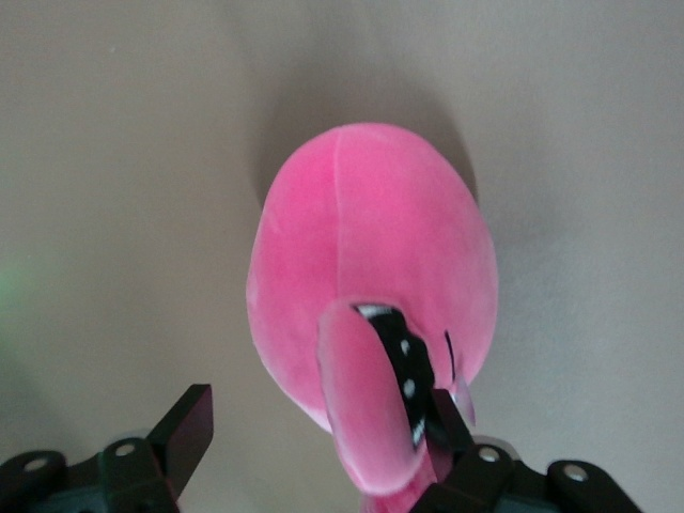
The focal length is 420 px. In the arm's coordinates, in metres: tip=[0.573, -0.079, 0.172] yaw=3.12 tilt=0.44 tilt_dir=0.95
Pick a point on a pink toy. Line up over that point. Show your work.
Pink toy: at (371, 282)
Spot straight below the gripper: (323, 407)
Error right in the picture ≈ 0.019 m
Error up in the picture ≈ 0.056 m
Picture right, in the arm's axes = (cos(yaw), sin(yaw)) = (cos(3.12), sin(3.12)) = (-1.000, 0.022)
Picture up, in the arm's axes = (-sin(yaw), cos(yaw)) = (-0.022, -1.000)
Move = error right · picture right + error up · picture up = 0.019 · (-1.000, 0.022) + 0.056 · (-0.022, -1.000) = (-0.020, -0.056) m
Target = tip + move = (0.573, -0.079) + (-0.020, -0.056) = (0.553, -0.135) m
Distance to move = √((-0.020)² + (-0.056)²) = 0.059 m
Lined up before moving (within 0.02 m)? 0.059 ≥ 0.02, so no
